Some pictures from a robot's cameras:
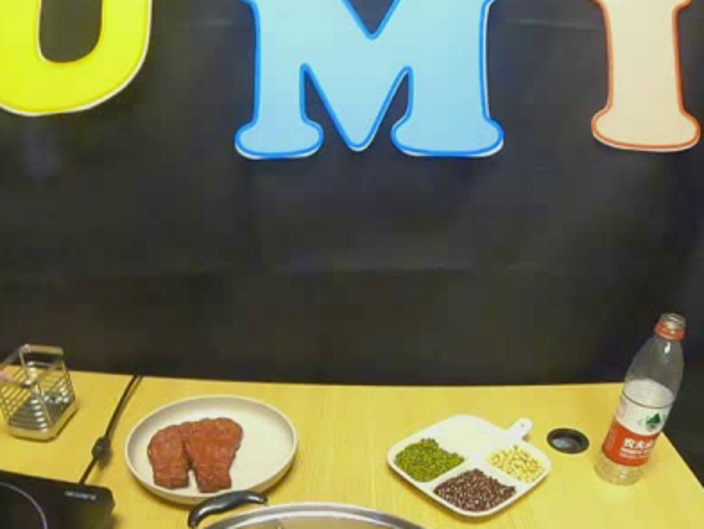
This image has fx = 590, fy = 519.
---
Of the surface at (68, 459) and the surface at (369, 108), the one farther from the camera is the surface at (369, 108).
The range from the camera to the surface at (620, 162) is 73.5 cm.
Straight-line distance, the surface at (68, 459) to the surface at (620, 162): 84.7 cm.
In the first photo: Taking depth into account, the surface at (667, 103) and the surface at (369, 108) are 42.7 cm apart.
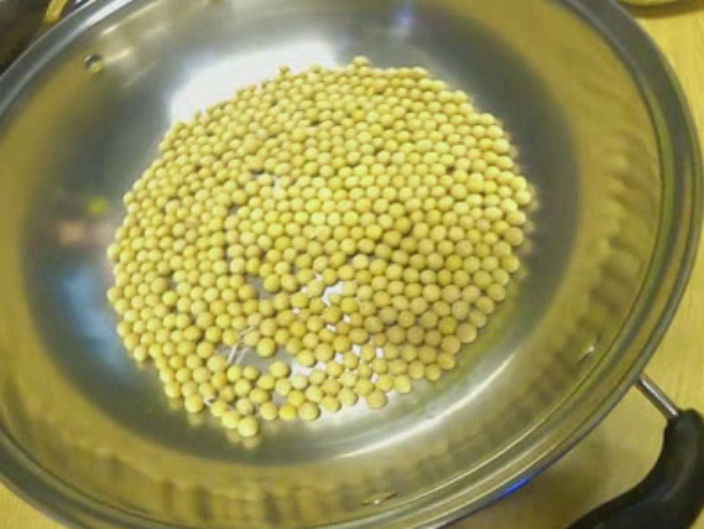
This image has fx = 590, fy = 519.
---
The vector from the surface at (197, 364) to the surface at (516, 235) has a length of 11.9 cm.
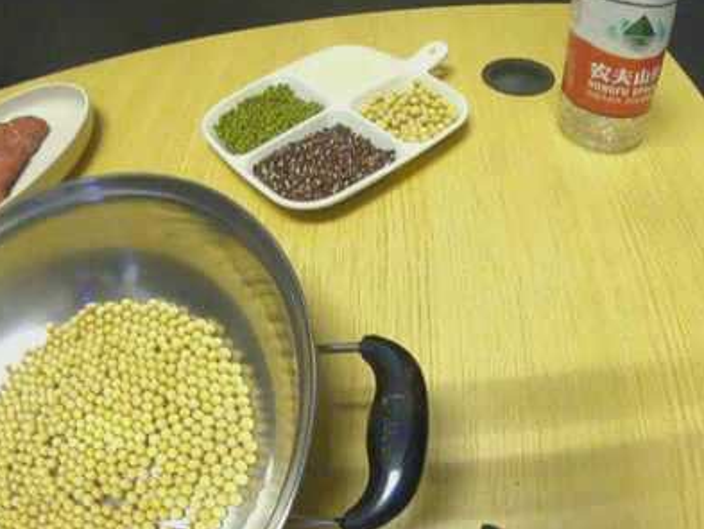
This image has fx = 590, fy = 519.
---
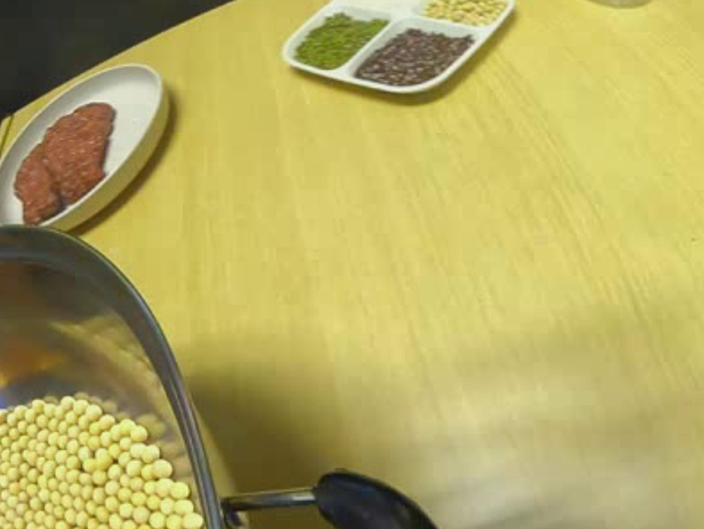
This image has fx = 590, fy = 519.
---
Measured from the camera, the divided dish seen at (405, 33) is 42.6 cm away.
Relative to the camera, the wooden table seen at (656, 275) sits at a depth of 26.3 cm.
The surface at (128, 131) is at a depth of 48.6 cm.
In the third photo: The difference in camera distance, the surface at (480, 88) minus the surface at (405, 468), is 23.9 cm.
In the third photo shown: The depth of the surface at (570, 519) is 20.9 cm.
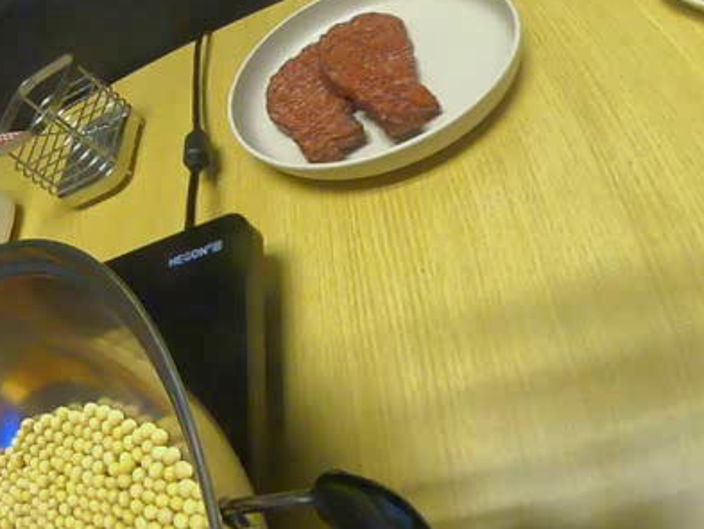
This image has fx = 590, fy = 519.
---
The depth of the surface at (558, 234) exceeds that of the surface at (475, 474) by 4.4 cm.
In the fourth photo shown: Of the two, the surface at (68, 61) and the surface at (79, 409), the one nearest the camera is the surface at (79, 409).
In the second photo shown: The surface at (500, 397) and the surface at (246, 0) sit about 20.8 cm from each other.
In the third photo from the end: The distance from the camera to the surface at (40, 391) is 29.1 cm.
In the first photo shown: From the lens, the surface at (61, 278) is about 77.9 cm away.
